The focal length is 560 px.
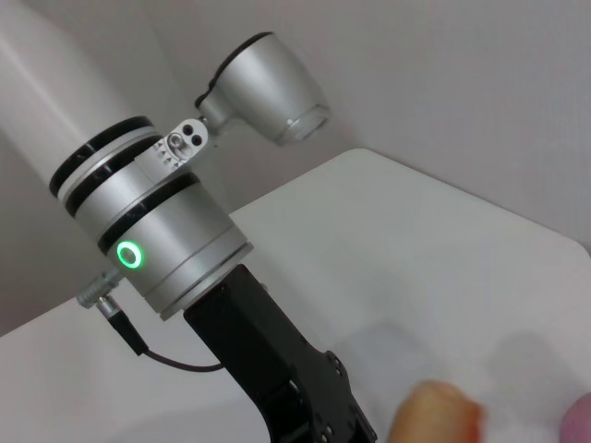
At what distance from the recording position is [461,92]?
56.5 centimetres

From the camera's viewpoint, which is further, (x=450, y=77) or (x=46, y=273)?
(x=46, y=273)

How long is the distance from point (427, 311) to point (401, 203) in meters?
0.195

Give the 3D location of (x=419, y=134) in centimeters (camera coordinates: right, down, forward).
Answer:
(14.0, -10.6, 66.8)

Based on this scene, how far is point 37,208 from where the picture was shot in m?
1.299

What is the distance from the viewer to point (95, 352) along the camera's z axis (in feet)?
1.986

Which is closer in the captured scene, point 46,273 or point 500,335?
point 500,335

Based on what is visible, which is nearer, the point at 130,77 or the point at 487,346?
the point at 487,346

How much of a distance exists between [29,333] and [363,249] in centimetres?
40.8

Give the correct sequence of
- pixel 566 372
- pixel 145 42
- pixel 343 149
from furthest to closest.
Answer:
pixel 145 42 > pixel 343 149 > pixel 566 372

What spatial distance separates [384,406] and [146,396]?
0.746 ft

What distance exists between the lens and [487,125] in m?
0.560

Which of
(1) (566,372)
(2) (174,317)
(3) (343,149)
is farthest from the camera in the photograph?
(3) (343,149)

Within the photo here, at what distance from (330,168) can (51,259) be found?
89.1 cm

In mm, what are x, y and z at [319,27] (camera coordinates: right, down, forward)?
(22, -248, 712)

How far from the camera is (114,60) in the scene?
1.212m

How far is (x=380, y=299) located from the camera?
545mm

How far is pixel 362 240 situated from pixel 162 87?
844 mm

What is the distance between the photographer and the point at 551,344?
44.6cm

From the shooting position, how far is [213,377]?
52.1 centimetres

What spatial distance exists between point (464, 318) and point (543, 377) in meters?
0.087

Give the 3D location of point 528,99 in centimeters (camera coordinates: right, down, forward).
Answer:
(20.0, -10.9, 49.6)

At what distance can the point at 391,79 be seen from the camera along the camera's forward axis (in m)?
0.651
